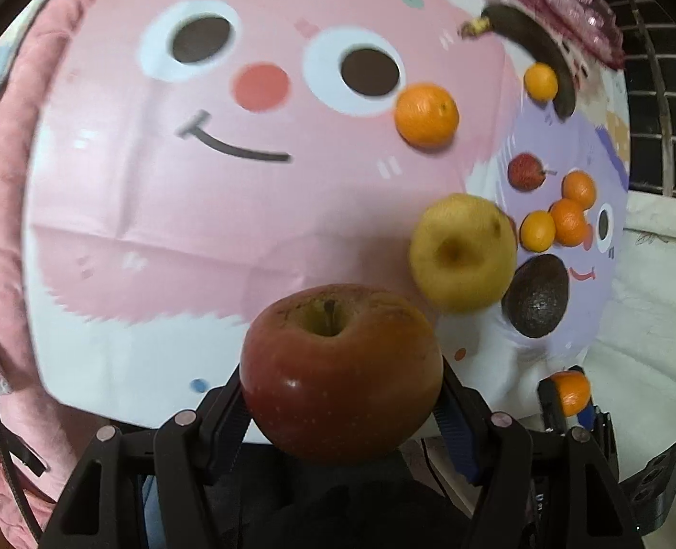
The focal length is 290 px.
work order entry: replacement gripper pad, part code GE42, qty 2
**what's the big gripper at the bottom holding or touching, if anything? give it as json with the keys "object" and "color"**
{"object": "apple", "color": "red"}

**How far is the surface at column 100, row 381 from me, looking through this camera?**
About 16 centimetres from the camera.

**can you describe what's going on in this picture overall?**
a black gripper is in front of a table covered with a pink, white and purple cloth printed with cartoon faces. various fruits are spread around, including a red apple, a yellow fruit, a dark banana and several small orange ones, with a dark, bumpy avocado-like one on the right. another robot gripper with an orange fruit at its tip is visible at the lower right.

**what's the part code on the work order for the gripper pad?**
GE42

